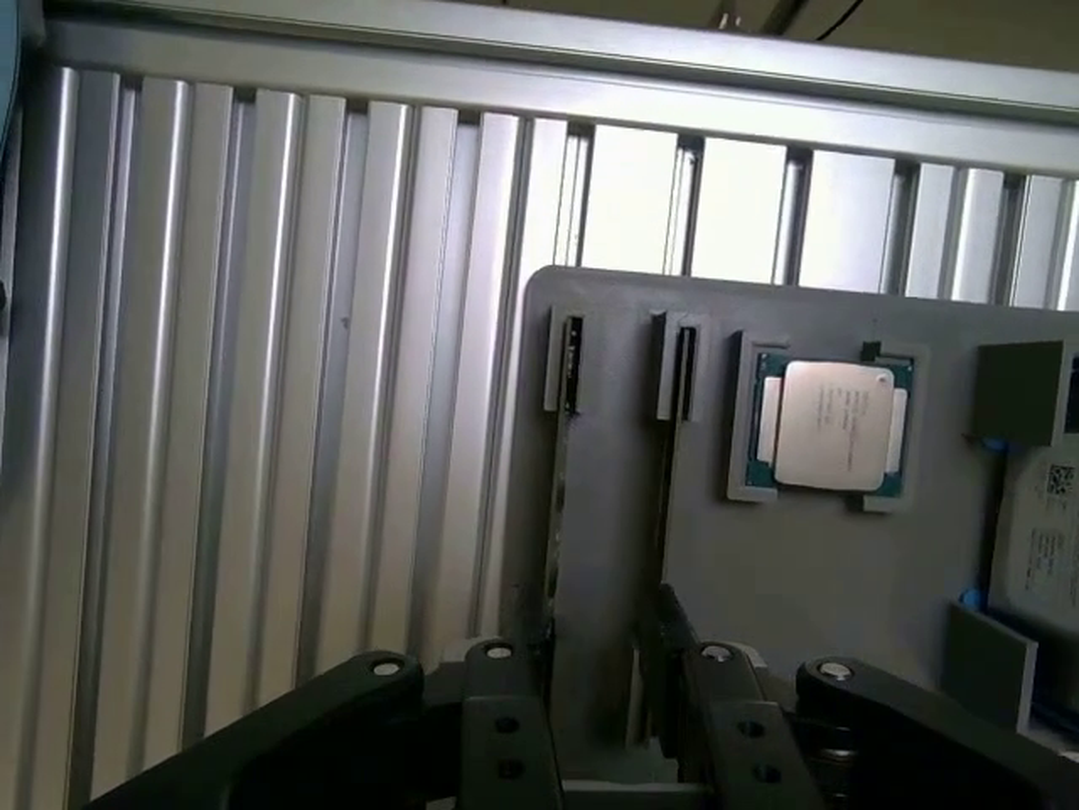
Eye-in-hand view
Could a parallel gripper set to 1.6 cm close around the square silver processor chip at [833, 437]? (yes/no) no
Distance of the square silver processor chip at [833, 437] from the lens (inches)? ~8.7 in
